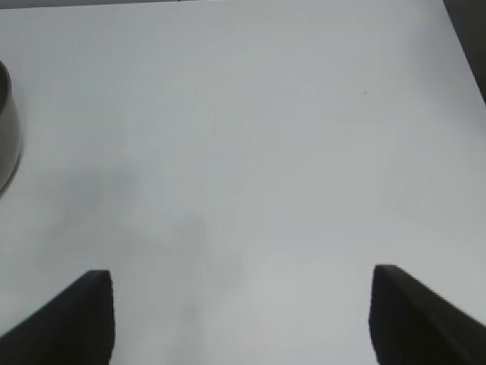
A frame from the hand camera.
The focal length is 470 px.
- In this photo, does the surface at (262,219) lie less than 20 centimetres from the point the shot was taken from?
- No
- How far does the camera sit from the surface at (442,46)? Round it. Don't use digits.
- Fifty-three centimetres
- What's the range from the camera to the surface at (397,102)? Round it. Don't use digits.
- Forty-seven centimetres
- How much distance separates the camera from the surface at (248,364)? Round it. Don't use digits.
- Thirty-three centimetres
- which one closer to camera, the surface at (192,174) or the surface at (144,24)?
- The surface at (192,174)
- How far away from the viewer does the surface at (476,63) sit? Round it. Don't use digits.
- Sixty-five centimetres
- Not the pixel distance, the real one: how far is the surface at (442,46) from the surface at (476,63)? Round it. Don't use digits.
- Fifteen centimetres
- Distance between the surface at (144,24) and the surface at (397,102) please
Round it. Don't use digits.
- Thirty-two centimetres
